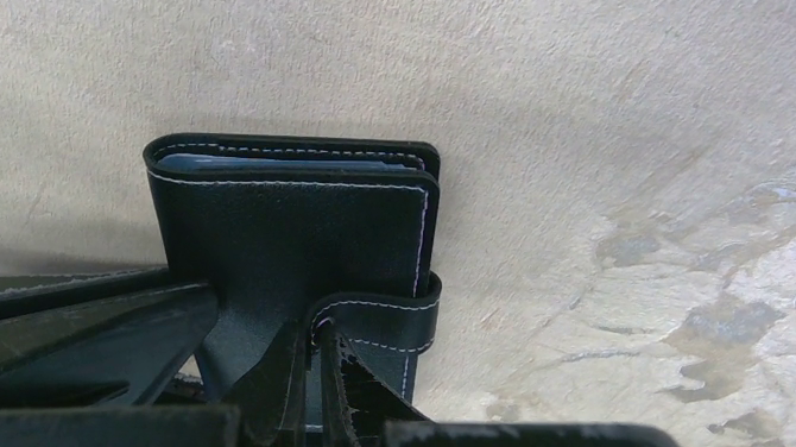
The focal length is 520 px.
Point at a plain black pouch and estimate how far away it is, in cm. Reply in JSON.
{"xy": [297, 215], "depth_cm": 13.9}
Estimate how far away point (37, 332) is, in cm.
12.3
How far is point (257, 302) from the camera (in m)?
0.159
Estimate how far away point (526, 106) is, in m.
0.123
